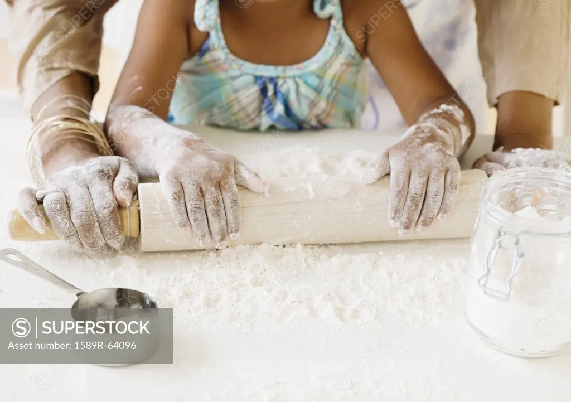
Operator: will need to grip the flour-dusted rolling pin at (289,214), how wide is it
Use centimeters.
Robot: It's about 5.3 cm across.
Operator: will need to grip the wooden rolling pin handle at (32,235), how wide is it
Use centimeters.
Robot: It's about 3.1 cm across.
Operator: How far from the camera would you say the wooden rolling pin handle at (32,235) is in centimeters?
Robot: Close to 74.3 cm.
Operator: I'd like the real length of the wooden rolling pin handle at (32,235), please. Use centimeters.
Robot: It comes to about 11.0 cm.
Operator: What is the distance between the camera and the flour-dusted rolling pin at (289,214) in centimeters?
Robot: 75.5 cm.
